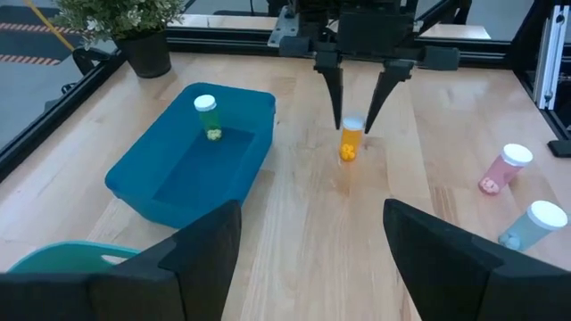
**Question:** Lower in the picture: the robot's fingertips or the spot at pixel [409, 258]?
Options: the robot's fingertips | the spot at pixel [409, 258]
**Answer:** the spot at pixel [409, 258]

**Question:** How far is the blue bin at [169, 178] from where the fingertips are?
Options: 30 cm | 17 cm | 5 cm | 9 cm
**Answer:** 30 cm

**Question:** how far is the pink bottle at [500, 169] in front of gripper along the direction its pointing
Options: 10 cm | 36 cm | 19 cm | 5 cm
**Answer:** 19 cm

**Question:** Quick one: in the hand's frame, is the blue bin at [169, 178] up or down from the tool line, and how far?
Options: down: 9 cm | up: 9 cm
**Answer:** down: 9 cm

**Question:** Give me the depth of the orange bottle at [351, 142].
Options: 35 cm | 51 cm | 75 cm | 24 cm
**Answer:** 35 cm

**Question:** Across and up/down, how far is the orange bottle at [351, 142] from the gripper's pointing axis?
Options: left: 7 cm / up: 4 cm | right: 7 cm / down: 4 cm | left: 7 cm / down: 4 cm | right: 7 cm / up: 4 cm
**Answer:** right: 7 cm / down: 4 cm

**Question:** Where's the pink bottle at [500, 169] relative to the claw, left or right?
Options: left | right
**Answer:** right

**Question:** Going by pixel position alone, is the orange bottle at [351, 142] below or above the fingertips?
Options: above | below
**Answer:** above

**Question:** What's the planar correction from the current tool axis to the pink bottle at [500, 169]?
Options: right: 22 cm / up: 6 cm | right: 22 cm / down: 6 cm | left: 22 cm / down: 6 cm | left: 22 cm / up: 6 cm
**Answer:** right: 22 cm / down: 6 cm

